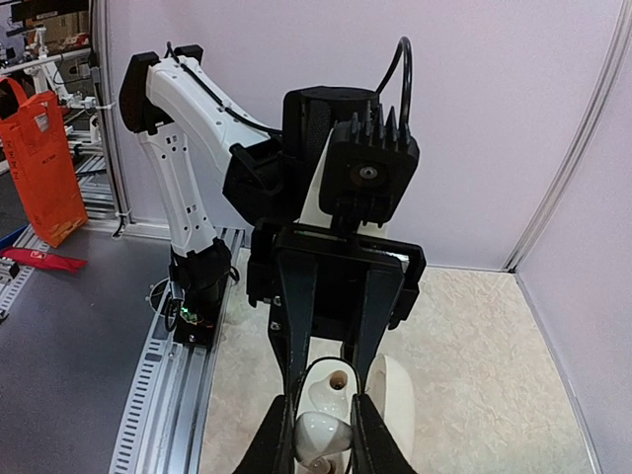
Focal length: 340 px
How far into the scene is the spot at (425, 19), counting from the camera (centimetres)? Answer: around 47.7 cm
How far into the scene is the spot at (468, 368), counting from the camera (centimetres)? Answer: around 56.3 cm
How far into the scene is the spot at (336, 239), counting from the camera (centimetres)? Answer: around 18.7 cm
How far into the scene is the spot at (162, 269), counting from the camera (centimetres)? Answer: around 64.0 cm
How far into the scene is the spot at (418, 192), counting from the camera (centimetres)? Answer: around 70.5 cm
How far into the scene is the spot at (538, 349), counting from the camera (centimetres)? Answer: around 61.1 cm
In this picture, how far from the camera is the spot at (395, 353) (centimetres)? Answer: around 57.7 cm
